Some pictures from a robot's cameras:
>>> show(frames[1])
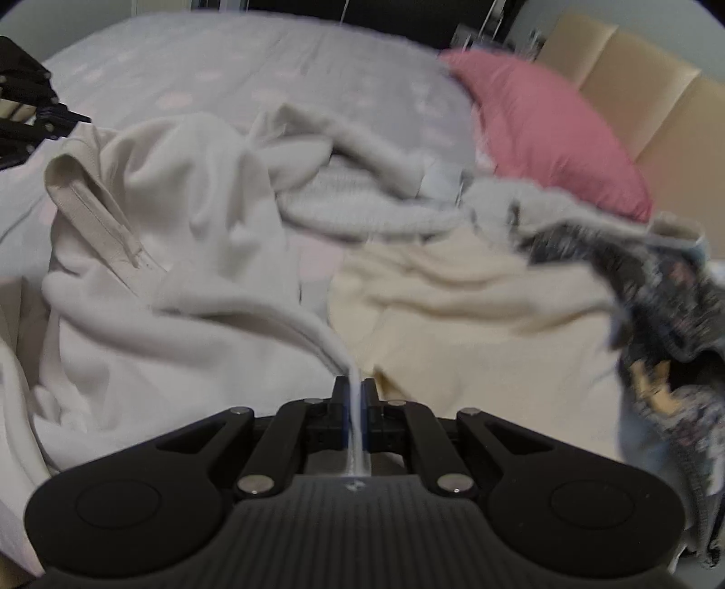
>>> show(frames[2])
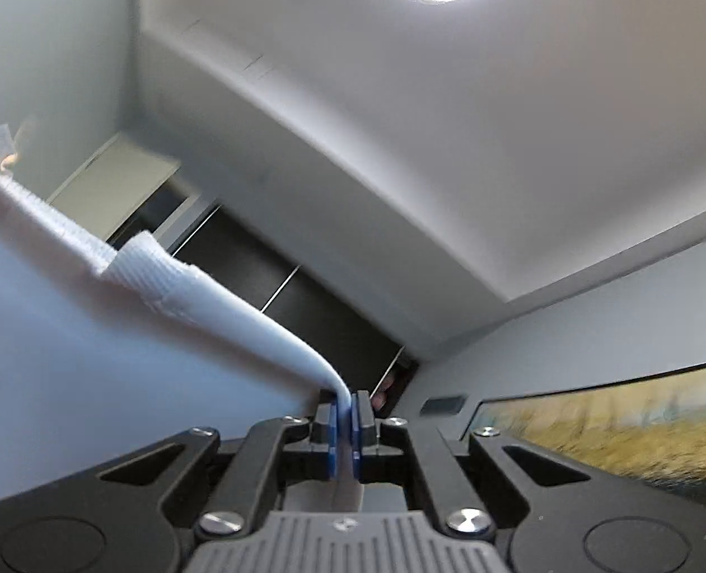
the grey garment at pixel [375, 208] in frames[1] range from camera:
42.8 cm
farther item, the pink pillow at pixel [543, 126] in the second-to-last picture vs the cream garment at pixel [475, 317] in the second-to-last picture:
The pink pillow
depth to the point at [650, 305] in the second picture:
120.6 cm
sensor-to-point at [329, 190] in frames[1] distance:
42.2 cm
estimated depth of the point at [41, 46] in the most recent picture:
137.9 cm
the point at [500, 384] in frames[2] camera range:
181.1 cm
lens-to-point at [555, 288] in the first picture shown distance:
22.8 cm
